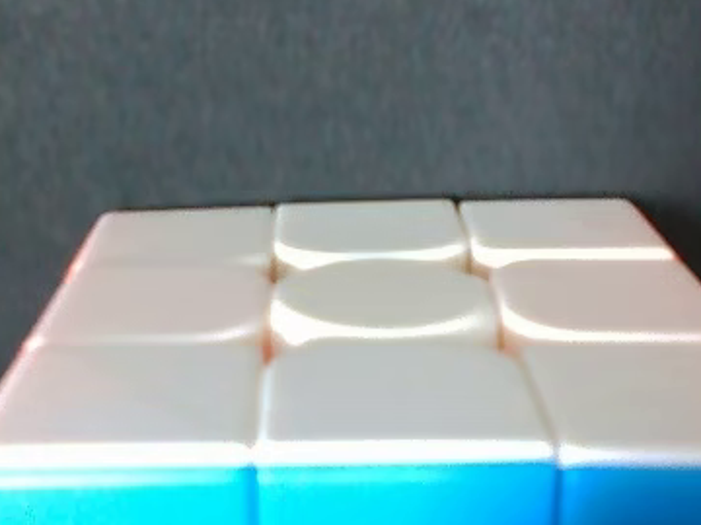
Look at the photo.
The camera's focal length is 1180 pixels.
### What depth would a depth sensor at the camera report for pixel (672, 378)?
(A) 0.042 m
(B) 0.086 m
B

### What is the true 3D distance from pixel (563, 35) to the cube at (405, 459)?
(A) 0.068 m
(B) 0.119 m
A

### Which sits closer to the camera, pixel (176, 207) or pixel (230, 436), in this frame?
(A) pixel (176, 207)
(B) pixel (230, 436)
B

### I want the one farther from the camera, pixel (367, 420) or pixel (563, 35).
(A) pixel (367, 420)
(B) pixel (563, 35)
B

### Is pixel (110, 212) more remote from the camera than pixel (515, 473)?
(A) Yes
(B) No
A

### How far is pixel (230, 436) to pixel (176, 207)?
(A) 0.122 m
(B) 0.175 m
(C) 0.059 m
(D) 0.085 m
C

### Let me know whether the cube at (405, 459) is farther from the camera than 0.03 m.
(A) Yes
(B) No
A

